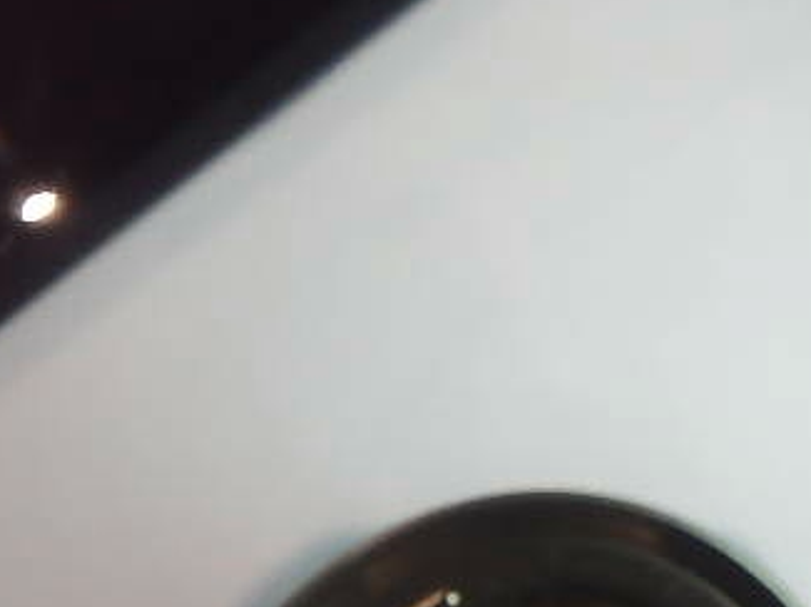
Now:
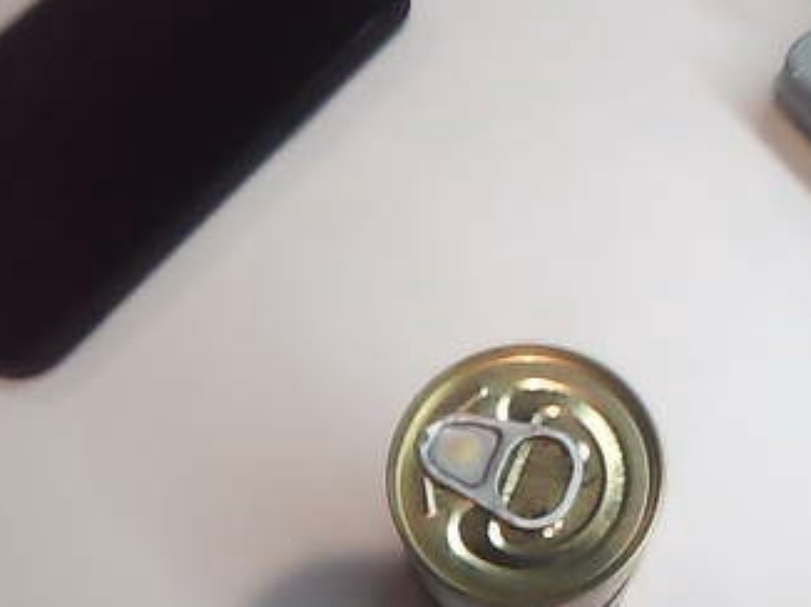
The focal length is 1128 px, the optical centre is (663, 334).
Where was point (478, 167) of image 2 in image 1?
[547, 183]
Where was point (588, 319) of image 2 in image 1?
[707, 438]
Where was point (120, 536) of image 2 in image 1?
out of view
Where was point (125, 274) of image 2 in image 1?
out of view
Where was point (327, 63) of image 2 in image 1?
[326, 14]
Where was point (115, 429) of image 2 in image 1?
out of view
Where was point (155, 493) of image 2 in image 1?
out of view
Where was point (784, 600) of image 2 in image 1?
out of view
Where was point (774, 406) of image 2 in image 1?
out of view
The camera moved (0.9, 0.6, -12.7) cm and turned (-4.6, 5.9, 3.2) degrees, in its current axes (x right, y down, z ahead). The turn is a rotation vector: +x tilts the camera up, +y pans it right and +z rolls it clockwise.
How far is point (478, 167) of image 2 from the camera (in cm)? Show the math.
Same point in image 1: (547, 183)
Lens distortion: small
Corrected for the turn = (547, 183) rotated by (4.6, -5.9, -3.2) degrees = (414, 97)
Disparity in y = 97 - 167 = -70 px
Pixels from centre = 97 - 334 = -237 px
Depth = (focal length * move down - pixels from centre * move ahead) / disparity = (1128 * 0.6 - (-237) * (-12.7)) / (-70) = (676.8 - 3009.9) / (-70) = -2333.1 / (-70) = 33.3 cm
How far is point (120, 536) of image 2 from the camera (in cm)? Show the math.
Same point in image 1: out of view, so can't triangulate
Estimated depth: about 27.3 cm
